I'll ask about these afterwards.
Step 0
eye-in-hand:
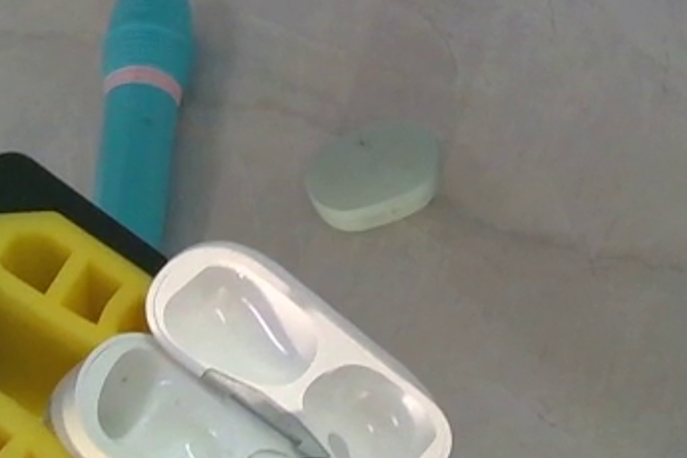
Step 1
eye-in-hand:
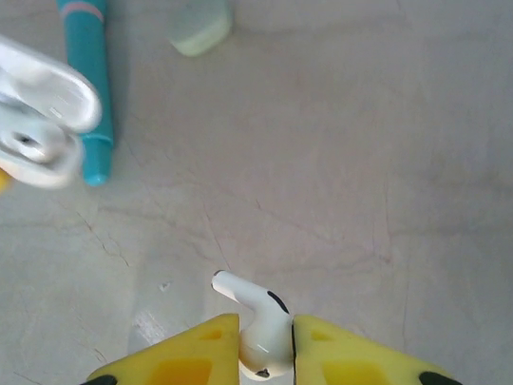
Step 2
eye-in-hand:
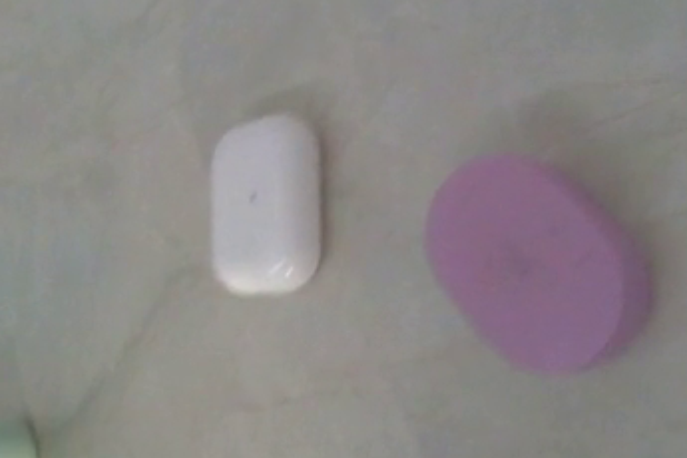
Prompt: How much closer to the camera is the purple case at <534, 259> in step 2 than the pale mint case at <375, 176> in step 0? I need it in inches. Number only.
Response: 6.0

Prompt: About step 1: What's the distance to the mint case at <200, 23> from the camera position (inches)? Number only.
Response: 12.2

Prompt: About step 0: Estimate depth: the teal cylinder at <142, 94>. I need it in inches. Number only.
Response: 14.5

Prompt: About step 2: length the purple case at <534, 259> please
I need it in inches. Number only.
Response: 2.3

